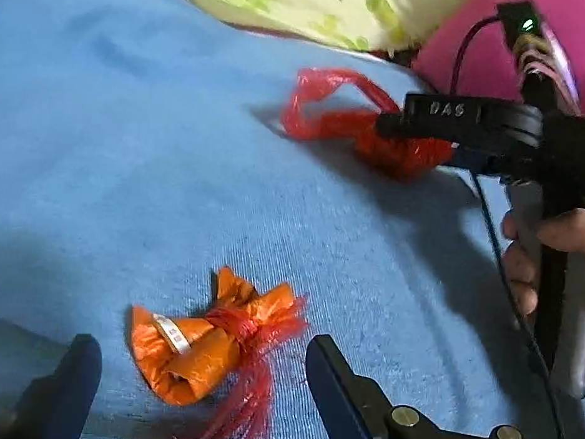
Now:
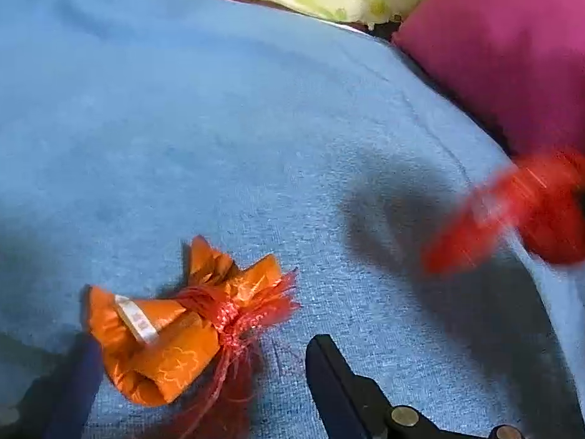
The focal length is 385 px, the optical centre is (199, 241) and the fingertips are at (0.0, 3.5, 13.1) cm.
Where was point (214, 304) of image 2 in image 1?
[237, 322]
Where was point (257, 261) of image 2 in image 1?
[275, 287]
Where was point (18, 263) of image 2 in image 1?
[71, 284]
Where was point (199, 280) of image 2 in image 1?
[225, 302]
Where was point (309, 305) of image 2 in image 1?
[326, 322]
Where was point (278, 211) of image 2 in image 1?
[299, 241]
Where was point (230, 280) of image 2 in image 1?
[251, 302]
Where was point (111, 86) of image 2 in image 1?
[146, 123]
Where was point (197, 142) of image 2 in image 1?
[228, 177]
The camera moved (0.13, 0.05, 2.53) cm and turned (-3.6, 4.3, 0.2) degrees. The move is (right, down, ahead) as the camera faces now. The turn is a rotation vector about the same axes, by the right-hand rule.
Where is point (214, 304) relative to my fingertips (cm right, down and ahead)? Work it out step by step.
Same point in image 1: (237, 322)
Lens distortion: small
With the camera's turn undone = (237, 322) rotated by (3.6, -4.3, -0.2) degrees = (208, 297)
Parallax in y = 297 − 304 = -7 px, too small to triangulate
Depth by eye ≈ 13.6 cm
Right of the camera = (x − centre x) × depth / focal length = (214 − 199) × 13.6 / 385 = 0.5 cm
Down from the camera = (y − centre y) × depth / focal length = (304 − 241) × 13.6 / 385 = 2.2 cm
Offset = (right, down, depth) − fingertips = (0.5, 2.2, 13.6) − (0.0, 3.5, 13.1) = (0.5, -1.3, 0.5) cm
If I closed now, would that point be between the fingertips? maybe
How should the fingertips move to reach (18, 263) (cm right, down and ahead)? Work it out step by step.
Same point in image 1: (71, 284)
Lens distortion: too large to triangulate
Depth by eye ≈ 13.9 cm
Right of the camera ≈ -7.1 cm
Down from the camera ≈ 0.9 cm
Offset = (right, down, depth) − fingertips = (-7.1, 0.9, 13.9) − (0.0, 3.5, 13.1) = (-7.1, -2.6, 0.8) cm
If I closed now, would that point be between the fingertips? no
